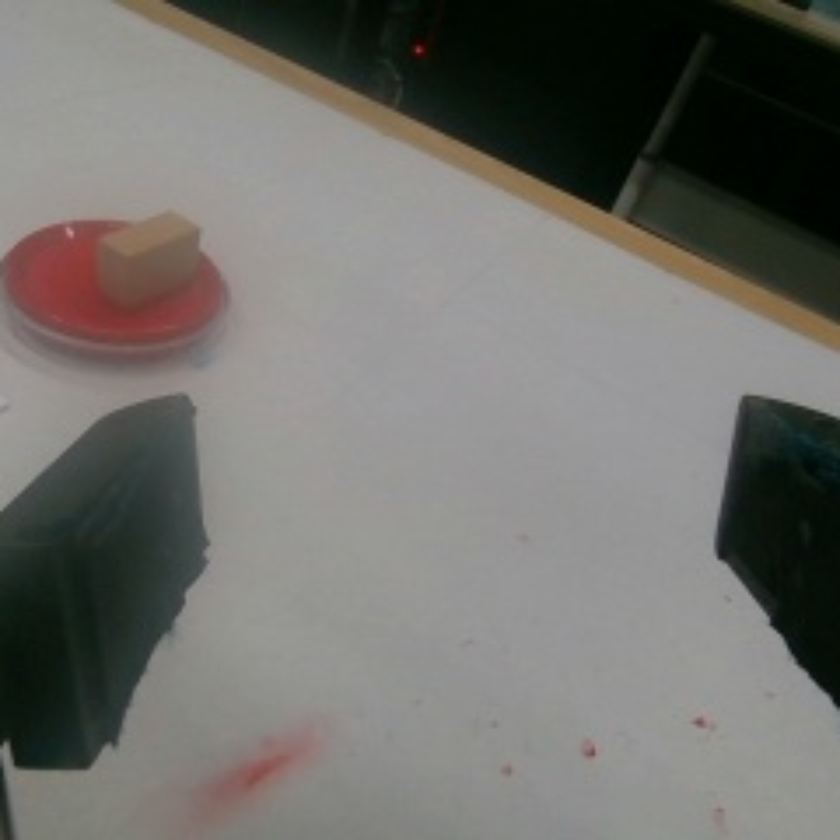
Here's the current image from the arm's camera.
Actual length of the small tan wooden block, please. Roughly is fine.
Answer:
4 cm
How far away from the viewer does the round red dish sit? Roughly is fine.
Answer:
26 cm
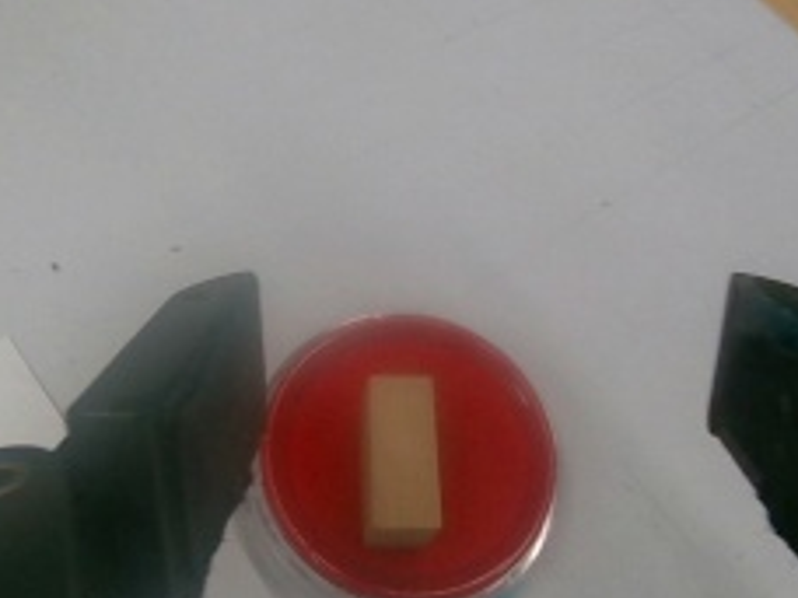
Actual length of the wooden block at (400, 449), please. Roughly is fine.
Answer:
4 cm
How far away from the viewer does the wooden block at (400, 449) sit? Roughly is fine.
Answer:
17 cm
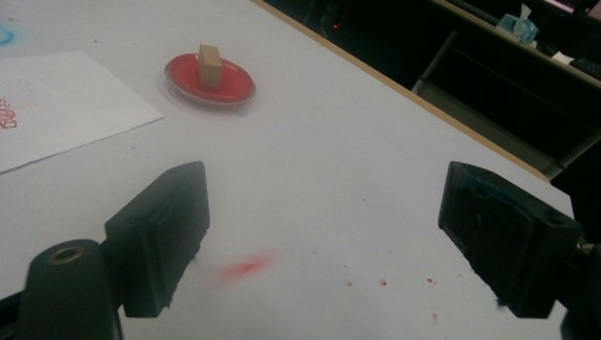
How far away from the viewer does the red dish sit? Roughly is fine.
Answer:
27 cm
